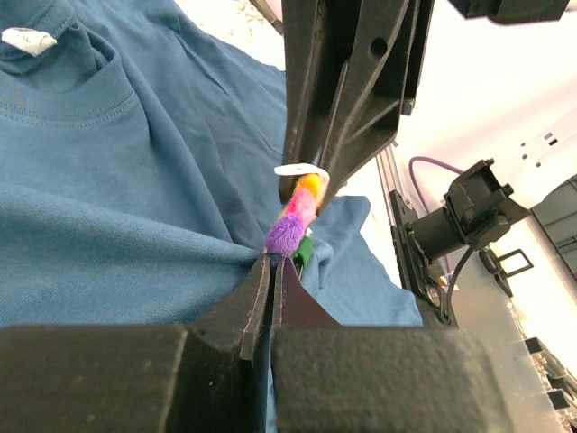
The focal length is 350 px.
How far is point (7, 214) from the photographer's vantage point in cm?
12.6

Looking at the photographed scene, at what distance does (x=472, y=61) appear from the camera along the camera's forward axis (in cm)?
61.6

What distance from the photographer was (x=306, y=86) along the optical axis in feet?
0.54

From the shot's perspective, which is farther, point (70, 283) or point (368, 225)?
point (368, 225)

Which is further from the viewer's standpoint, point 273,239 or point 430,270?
point 430,270

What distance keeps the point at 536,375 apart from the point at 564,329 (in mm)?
1667

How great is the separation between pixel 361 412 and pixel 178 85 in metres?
0.28

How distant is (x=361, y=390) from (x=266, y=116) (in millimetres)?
354

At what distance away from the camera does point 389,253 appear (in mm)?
434

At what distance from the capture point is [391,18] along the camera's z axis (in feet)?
0.48

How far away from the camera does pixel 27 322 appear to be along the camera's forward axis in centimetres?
12.7

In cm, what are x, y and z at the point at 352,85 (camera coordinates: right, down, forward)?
(2.8, -6.1, 15.9)

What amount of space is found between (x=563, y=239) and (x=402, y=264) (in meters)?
2.42

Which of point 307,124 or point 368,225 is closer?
point 307,124

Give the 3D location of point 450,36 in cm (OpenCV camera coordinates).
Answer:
(26.8, -31.1, 59.0)

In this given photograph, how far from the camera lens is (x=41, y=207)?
131 mm

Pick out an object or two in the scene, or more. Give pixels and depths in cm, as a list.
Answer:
- shirt (135, 207): 18.2 cm

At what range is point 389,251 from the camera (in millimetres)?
442
